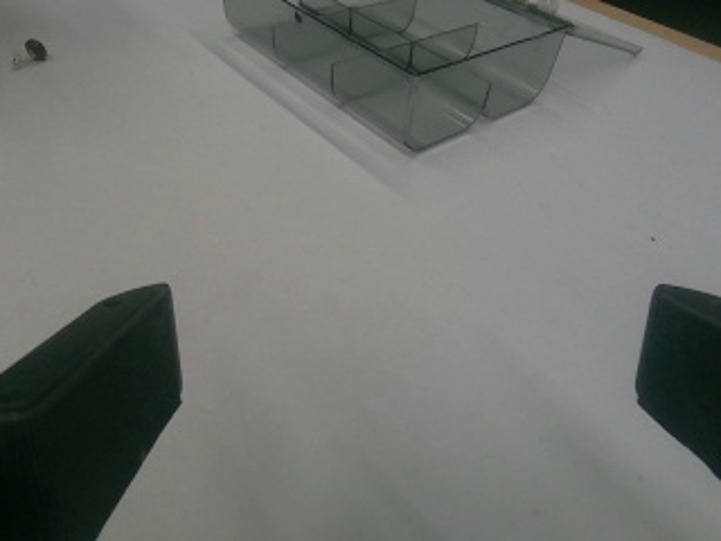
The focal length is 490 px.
What's the range from the camera to pixel [100, 206], in centimetres? 20.7 centimeters.
Which is the closer of the two, pixel [370, 161] or pixel [517, 373]? Pixel [517, 373].
In this photo, does pixel [271, 375] lie less than 11 centimeters from the point the shot was taken from? No.
Estimate depth: pixel [611, 120]. (in centimetres) 29.8 centimeters.
Is pixel [167, 449] in excess of 9 centimeters from the lens? Yes.
